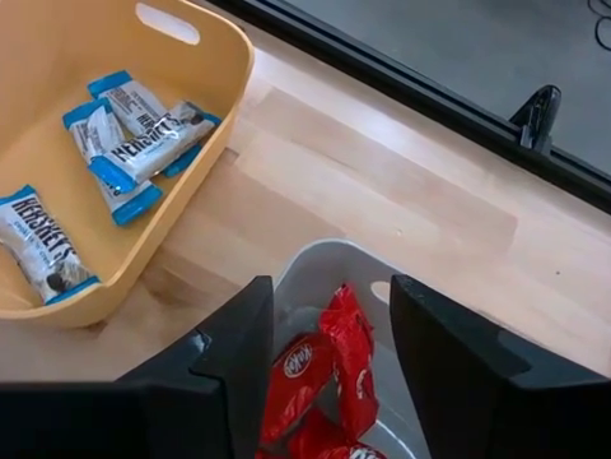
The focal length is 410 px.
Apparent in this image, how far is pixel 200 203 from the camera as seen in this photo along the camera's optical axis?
284 millimetres

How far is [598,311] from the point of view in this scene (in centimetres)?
29.8

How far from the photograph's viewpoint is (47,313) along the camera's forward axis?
0.163 meters

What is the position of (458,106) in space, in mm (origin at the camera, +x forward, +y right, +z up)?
(348, 129, 103)

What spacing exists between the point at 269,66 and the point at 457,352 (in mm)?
324

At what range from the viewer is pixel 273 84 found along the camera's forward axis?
34.4 cm

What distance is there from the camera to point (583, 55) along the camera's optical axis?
5.997ft

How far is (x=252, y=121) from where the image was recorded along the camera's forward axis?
1.059ft

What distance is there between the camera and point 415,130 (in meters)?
0.347

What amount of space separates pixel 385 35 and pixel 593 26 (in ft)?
3.553

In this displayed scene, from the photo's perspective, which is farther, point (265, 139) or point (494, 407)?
point (265, 139)

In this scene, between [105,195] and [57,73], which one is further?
[57,73]

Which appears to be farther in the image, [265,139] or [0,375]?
[265,139]

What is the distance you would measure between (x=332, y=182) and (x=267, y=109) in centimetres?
8.2

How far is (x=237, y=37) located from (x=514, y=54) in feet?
6.172

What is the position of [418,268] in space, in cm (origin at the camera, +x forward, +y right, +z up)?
(28.9, 7.8, -2.7)

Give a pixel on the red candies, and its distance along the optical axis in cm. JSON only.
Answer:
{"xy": [318, 371], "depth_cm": 21.9}

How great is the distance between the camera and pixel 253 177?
30.0 cm
